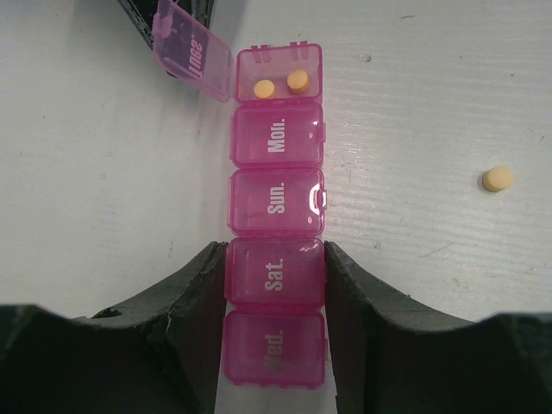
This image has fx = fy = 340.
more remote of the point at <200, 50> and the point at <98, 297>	The point at <98, 297>
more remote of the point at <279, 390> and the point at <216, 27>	The point at <216, 27>
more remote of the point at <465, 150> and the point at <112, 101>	The point at <112, 101>
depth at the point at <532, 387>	1.2 inches
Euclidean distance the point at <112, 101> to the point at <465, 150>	7.1 inches
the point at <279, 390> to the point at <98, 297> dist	3.8 inches
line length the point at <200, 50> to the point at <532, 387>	5.8 inches
